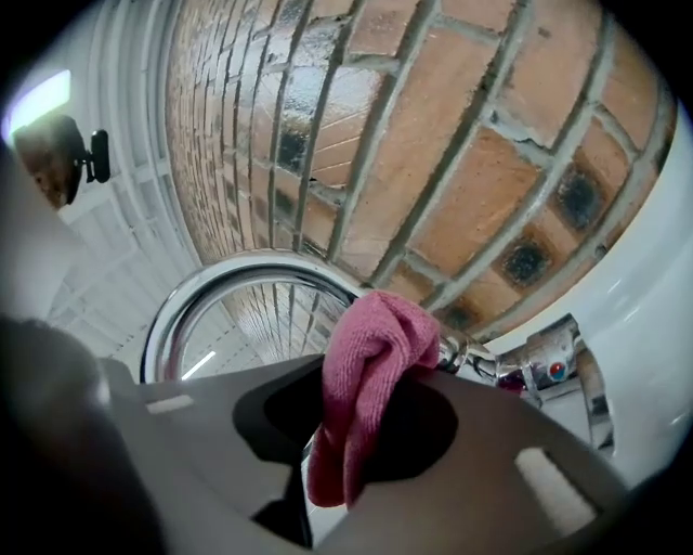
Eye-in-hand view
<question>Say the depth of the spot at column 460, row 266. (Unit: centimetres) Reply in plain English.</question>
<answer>The spot at column 460, row 266 appears at a camera distance of 12.2 centimetres.</answer>
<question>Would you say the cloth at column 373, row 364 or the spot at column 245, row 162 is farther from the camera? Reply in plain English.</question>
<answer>Comparing the spot at column 245, row 162 and the cloth at column 373, row 364, the more distant object is the spot at column 245, row 162.</answer>
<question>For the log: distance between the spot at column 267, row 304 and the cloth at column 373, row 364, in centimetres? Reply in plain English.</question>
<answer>In the real scene, the spot at column 267, row 304 and the cloth at column 373, row 364 are separated by 49.3 centimetres, point to point.</answer>
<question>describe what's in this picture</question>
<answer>A fisheye wrist view of a grey gripper with a pink cloth at its jaws, in front of a curved chrome faucet, a brick wall and a white surface on the right, with a white ceiling at the left.</answer>
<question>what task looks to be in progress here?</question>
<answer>The gripper is holding a pink cloth by a chrome faucet, probably to wipe it or the area around it.</answer>
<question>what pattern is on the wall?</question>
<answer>It has a brick pattern in orange-brown with grey mortar lines and some dark spots.</answer>
